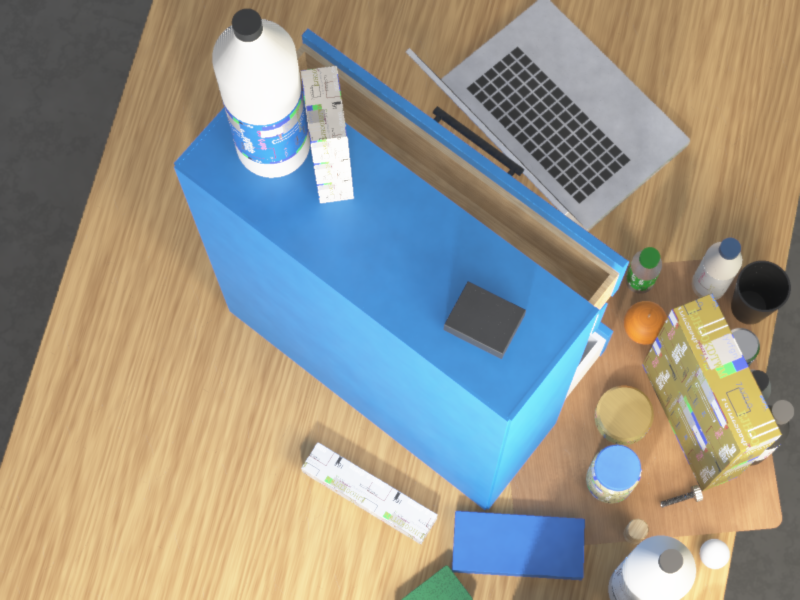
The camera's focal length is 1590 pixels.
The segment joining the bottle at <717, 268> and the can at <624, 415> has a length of 26 centimetres.
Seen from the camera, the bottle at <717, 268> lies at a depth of 232 centimetres.
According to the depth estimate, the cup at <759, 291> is 243 centimetres from the camera.
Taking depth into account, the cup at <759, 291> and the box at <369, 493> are 67 centimetres apart.
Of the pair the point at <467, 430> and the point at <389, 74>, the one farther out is the point at <389, 74>.
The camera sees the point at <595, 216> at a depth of 247 centimetres.
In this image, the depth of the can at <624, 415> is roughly 235 centimetres.
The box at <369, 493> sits 232 centimetres from the camera.
